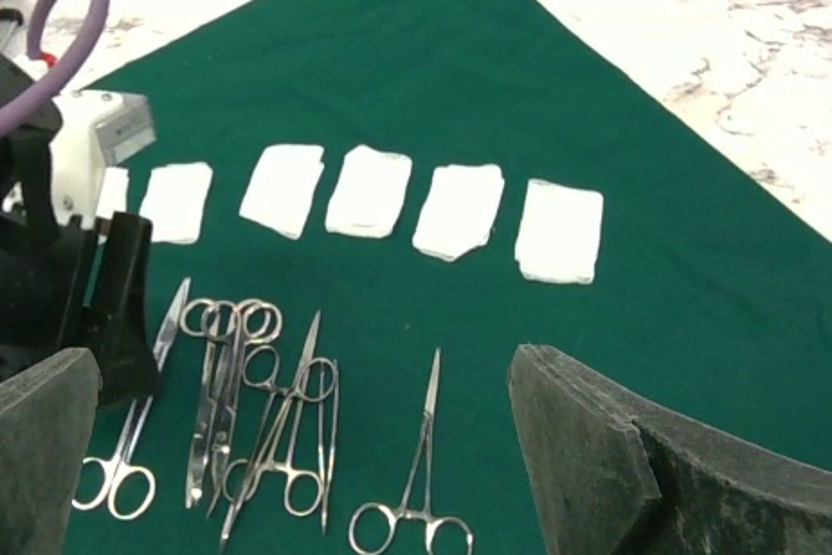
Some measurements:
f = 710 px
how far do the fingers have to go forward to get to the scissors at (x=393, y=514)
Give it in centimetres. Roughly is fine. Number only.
6

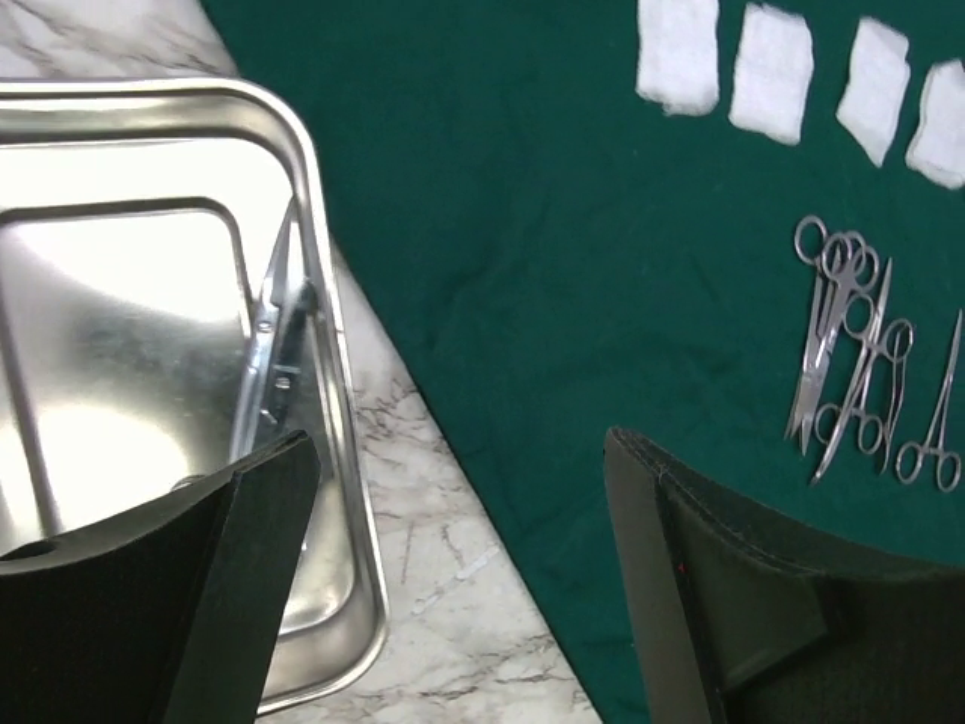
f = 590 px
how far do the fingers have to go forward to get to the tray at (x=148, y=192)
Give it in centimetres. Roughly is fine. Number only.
13

